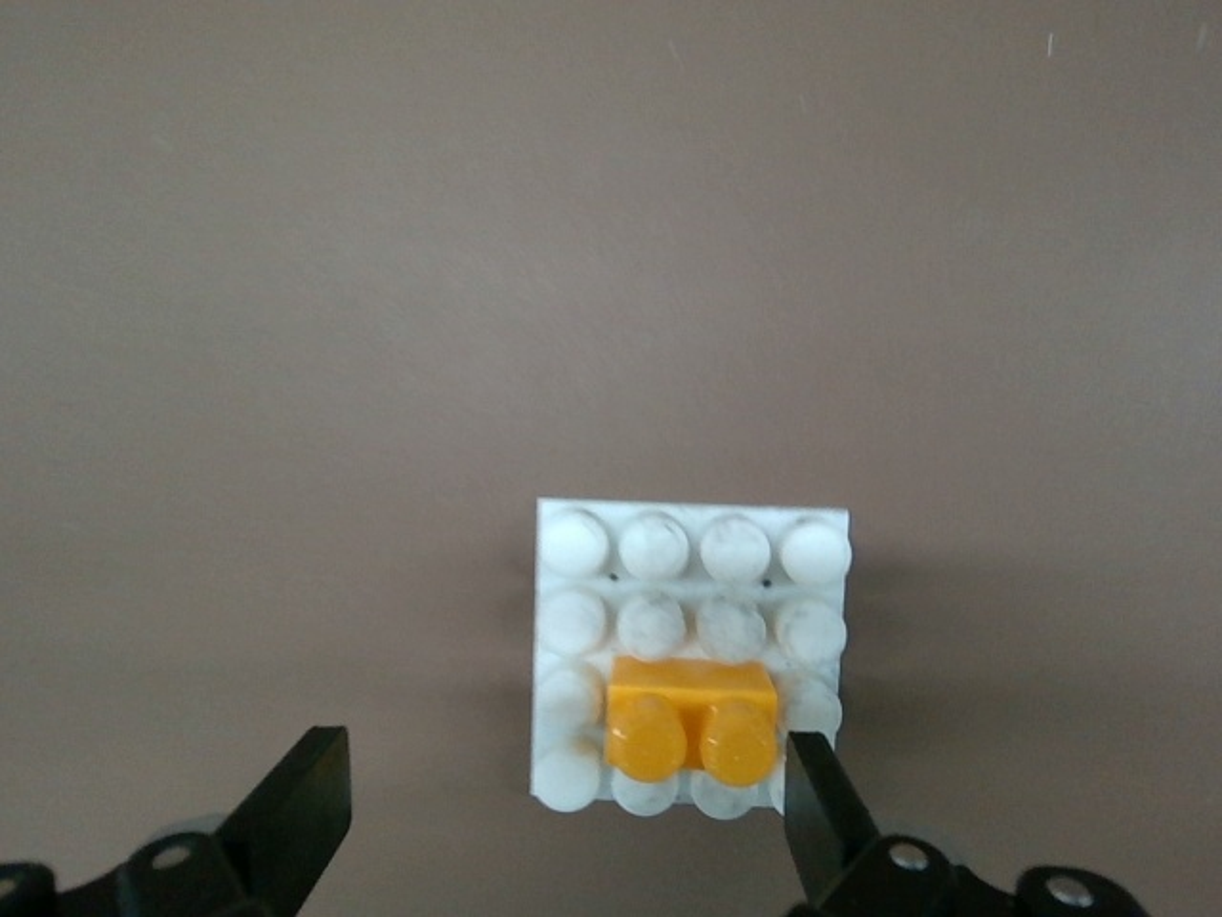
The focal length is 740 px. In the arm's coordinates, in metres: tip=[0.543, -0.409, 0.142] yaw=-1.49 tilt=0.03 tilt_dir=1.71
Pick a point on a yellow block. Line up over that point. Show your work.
Yellow block: pixel (697, 715)
Spot straight below the gripper: (603, 584)
Error right in the picture ≈ 0.036 m
Error up in the picture ≈ -0.041 m
Picture right, in the arm's axes = (cos(yaw), sin(yaw)) = (cos(-1.49), sin(-1.49)) = (0.081, -0.997)
Picture up, in the arm's axes = (-sin(yaw), cos(yaw)) = (0.997, 0.081)
Move = error right × picture right + error up × picture up = 0.036 × (0.081, -0.997) + (-0.041) × (0.997, 0.081) = (-0.038, -0.039) m
Goal = tip + move = (0.543, -0.409) + (-0.038, -0.039) = (0.505, -0.448) m
Length of the move = √((-0.038)² + (-0.039)²) = 0.054 m
Lined up before the move (within 0.02 m)? 0.054 ≥ 0.02, so no
